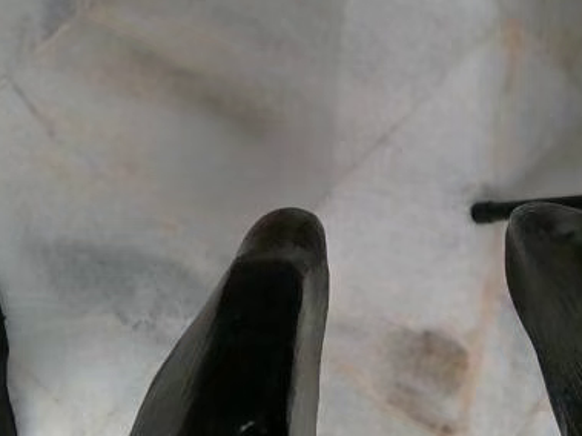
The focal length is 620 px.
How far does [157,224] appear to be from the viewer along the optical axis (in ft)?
2.166

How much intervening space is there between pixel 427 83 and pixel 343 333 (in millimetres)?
289

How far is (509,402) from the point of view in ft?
2.171

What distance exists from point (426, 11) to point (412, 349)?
14.80 inches

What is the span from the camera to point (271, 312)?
0.067 meters

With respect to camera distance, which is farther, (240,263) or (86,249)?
(86,249)

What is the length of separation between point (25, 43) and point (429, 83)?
433mm

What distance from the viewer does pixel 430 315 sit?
2.177ft

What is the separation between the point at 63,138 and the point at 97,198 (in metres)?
0.072

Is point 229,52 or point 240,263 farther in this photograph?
point 229,52

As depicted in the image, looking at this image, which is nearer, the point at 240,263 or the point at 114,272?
the point at 240,263

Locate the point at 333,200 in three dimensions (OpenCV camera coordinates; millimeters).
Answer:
(47, -19, 667)

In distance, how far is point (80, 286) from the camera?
0.655 metres

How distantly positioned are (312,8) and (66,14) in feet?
0.856

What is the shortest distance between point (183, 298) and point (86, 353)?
108mm

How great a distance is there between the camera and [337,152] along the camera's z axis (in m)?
0.670

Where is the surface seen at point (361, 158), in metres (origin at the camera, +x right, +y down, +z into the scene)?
(0.077, -0.064, 0.670)

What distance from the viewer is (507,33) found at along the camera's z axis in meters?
0.685

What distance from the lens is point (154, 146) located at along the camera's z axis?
0.665 m

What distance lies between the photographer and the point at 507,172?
26.59 inches

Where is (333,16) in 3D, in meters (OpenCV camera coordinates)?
(0.048, -0.224, 0.678)
